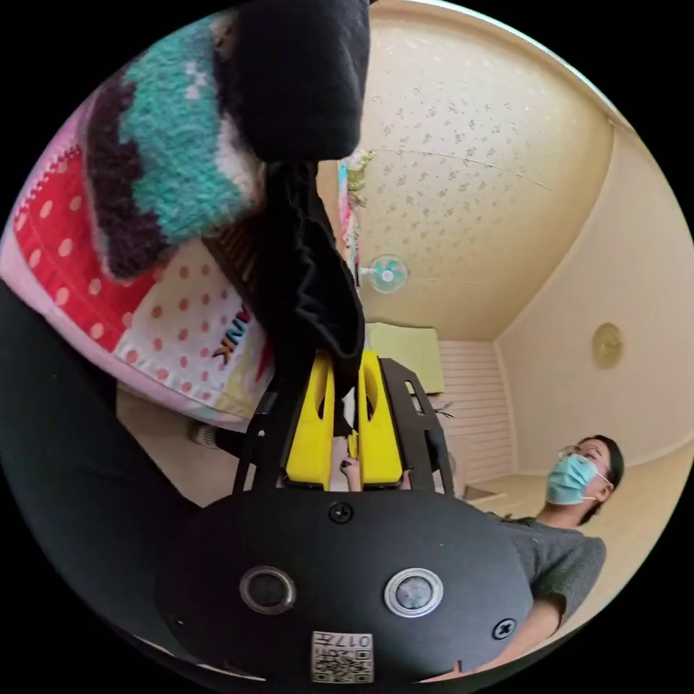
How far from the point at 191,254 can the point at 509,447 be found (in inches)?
154.14

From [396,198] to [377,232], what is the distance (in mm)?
391

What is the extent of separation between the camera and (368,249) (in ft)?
6.36

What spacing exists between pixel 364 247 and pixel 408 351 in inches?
60.88

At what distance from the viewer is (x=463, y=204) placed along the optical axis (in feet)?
4.53

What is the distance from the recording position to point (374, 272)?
6.152ft

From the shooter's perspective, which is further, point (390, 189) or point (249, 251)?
point (390, 189)

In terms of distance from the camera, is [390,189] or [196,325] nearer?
[196,325]

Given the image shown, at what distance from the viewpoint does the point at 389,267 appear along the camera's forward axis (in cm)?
180.1

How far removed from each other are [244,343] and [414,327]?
3016 mm

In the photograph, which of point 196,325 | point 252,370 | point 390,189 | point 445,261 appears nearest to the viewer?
point 196,325

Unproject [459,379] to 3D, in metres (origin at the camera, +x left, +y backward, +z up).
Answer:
(-1.721, -2.947, -0.425)

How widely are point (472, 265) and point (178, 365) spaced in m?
2.57

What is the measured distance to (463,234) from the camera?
165.3 centimetres

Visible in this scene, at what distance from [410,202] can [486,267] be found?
1.18 m

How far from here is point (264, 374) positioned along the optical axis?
26.1cm

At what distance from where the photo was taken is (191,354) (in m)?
0.15

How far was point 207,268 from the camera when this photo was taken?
0.15m

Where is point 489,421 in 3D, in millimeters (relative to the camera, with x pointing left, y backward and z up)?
(-2168, -2654, -1077)

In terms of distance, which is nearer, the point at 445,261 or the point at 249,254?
the point at 249,254

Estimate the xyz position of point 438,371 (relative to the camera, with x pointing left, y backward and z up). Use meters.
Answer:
(-1.264, -2.773, -0.273)

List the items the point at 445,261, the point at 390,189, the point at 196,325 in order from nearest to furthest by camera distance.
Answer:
1. the point at 196,325
2. the point at 390,189
3. the point at 445,261

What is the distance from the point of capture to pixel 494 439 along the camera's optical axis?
2.54 m
